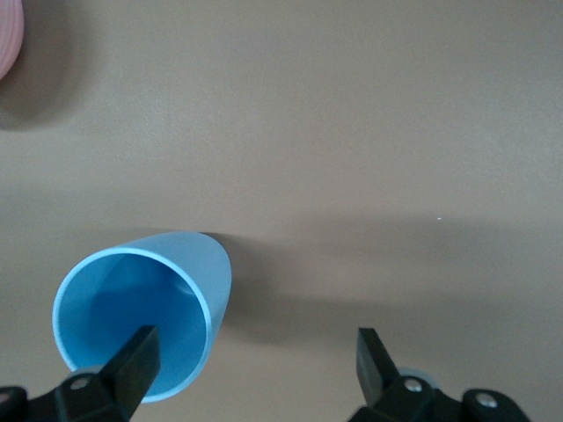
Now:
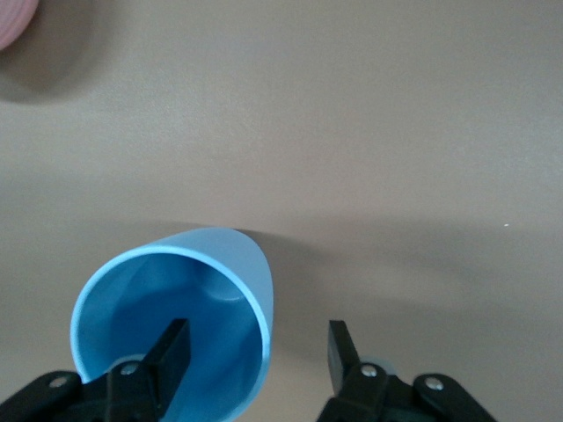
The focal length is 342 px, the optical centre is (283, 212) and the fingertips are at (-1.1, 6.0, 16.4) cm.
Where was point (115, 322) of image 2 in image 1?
[92, 312]
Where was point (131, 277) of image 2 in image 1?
[105, 274]
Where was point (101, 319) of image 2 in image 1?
[80, 310]
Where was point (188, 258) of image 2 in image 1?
[148, 257]
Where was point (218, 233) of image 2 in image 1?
[182, 236]
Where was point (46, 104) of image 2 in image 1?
[32, 130]
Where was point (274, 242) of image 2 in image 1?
[245, 243]
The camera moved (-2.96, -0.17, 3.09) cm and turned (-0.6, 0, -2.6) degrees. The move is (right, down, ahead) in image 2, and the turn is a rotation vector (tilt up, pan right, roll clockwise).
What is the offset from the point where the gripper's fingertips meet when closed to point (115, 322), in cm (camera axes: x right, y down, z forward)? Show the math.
In image 1: (92, 312)
Lens distortion: small
With the camera's turn undone = (92, 312) rotated by (0.6, 0, 2.6) degrees = (88, 299)
Parallax in x = 88 − 115 = -27 px
Pixels from centre = 88 − 283 = -195 px
Depth = (focal length × move right − pixels from centre × move ahead) / parallax = (342 × (-2.96) − (-195) × 3.09) / (-27) = (-1012.32 − (-602.55)) / (-27) = -409.77 / (-27) = 15.2 cm
Right of the camera = (x − centre x) × depth / focal length = (115 − 283) × 15.2 / 342 = -7.5 cm
Down from the camera = (y − centre y) × depth / focal length = (322 − 212) × 15.2 / 342 = 4.9 cm
From the fingertips = (right, down, depth) − fingertips = (-7.5, 4.9, 15.2) − (-1.1, 6.0, 16.4) = (-6.4, -1.1, -1.2) cm
Between the fingers? no
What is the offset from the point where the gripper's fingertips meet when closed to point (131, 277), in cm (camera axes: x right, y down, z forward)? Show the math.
In image 1: (105, 274)
Lens distortion: small
With the camera's turn undone = (105, 274) rotated by (0.6, 0, 2.6) degrees = (103, 262)
Parallax in x = 103 − 131 = -28 px
Pixels from centre = 103 − 283 = -180 px
Depth = (focal length × move right − pixels from centre × move ahead) / parallax = (342 × (-2.96) − (-180) × 3.09) / (-28) = (-1012.32 − (-556.2)) / (-28) = -456.12 / (-28) = 16.3 cm
Right of the camera = (x − centre x) × depth / focal length = (131 − 283) × 16.3 / 342 = -7.2 cm
Down from the camera = (y − centre y) × depth / focal length = (277 − 212) × 16.3 / 342 = 3.1 cm
From the fingertips = (right, down, depth) − fingertips = (-7.2, 3.1, 16.3) − (-1.1, 6.0, 16.4) = (-6.1, -2.9, -0.1) cm
Between the fingers? no
